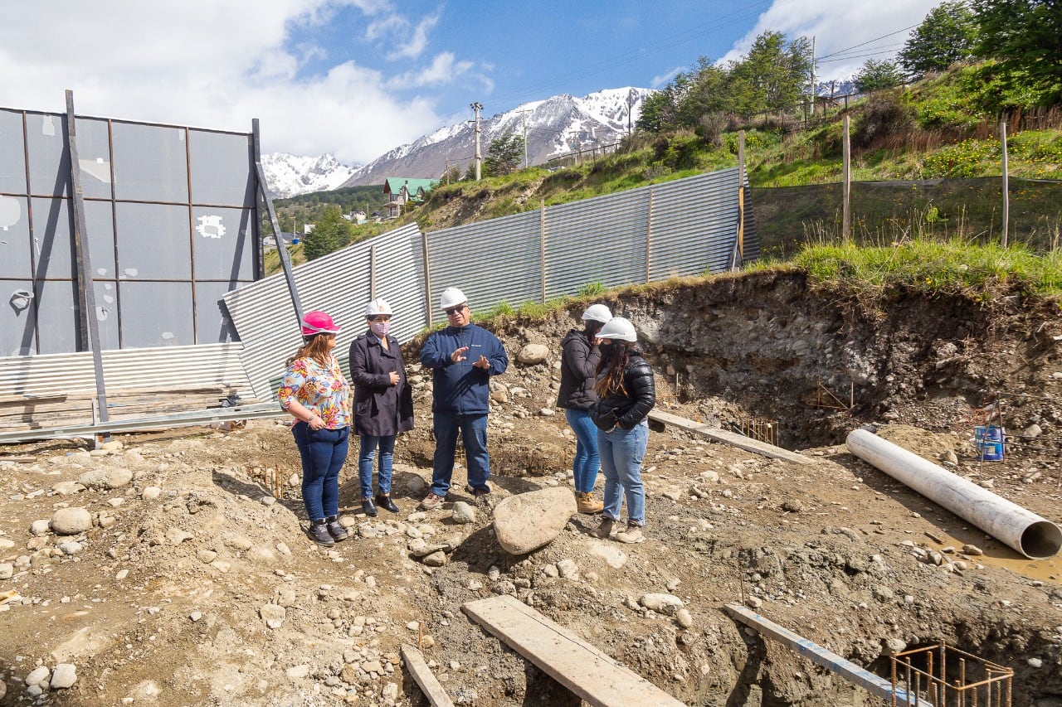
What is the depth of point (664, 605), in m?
4.160
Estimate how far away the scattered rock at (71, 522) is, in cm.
440.6
